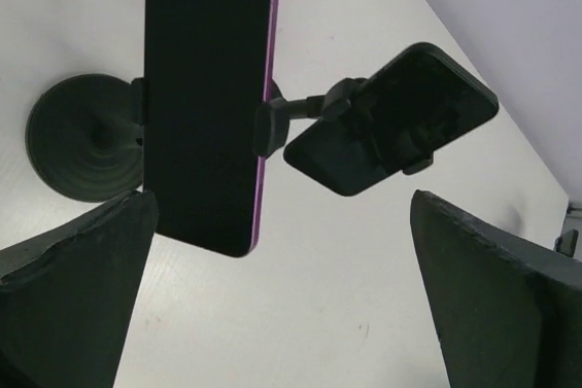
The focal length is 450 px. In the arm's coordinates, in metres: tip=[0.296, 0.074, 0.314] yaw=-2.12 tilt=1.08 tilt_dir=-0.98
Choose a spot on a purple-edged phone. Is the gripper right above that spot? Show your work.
Purple-edged phone: at (207, 105)
Where the gripper would land: (70, 179)
Error right in the image ≈ 0.017 m
Error up in the image ≈ 0.042 m
Image right, in the arm's axes = (cos(yaw), sin(yaw)) = (cos(-2.12), sin(-2.12)) = (-0.522, -0.853)
Image up, in the arm's axes = (-sin(yaw), cos(yaw)) = (0.853, -0.522)
Move = error right × image right + error up × image up = 0.017 × (-0.522, -0.853) + 0.042 × (0.853, -0.522) = (0.027, -0.036) m
Target = tip + move = (0.296, 0.074) + (0.027, -0.036) = (0.323, 0.038) m
Length of the move = √(0.027² + (-0.036)²) = 0.045 m
Lined up (within 0.02 m)? 0.045 ≥ 0.02, so no
